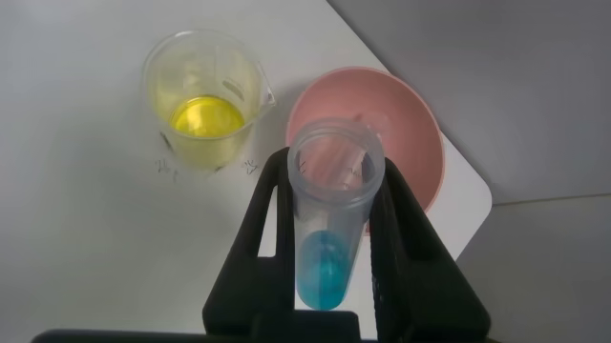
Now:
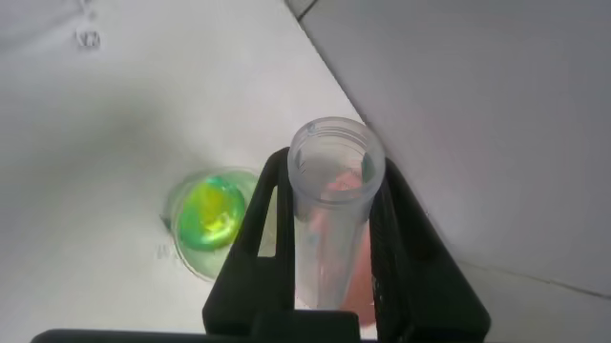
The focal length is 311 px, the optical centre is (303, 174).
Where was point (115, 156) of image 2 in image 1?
[118, 80]
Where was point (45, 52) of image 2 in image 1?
out of view
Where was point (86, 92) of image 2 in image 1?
[93, 27]
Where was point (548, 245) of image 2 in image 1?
[604, 125]
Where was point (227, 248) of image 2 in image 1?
[228, 168]
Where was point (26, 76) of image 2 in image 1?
[44, 15]
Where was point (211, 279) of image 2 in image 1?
[212, 198]
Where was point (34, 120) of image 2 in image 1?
[50, 49]
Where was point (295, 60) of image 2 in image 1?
out of view
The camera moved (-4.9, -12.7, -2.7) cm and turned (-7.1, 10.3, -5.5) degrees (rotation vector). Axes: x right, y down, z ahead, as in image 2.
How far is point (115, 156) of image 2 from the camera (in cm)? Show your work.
Same point in image 1: (118, 80)
Lens distortion: small
With the camera's turn undone = (118, 80) rotated by (7.1, -10.3, 5.5) degrees = (33, -5)
Disparity in y = -5 - 156 = -161 px
Pixels from centre = -5 - 174 = -179 px
Depth = (focal length · move down - pixels from centre · move ahead) / disparity = (311 · (-12.7) - (-179) · (-2.7)) / (-161) = (-3949.7 - 483.3) / (-161) = -4433 / (-161) = 27.5 cm
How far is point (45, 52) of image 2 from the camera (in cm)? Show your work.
Same point in image 1: out of view, so can't triangulate
Depth by eye ≈ 25.1 cm
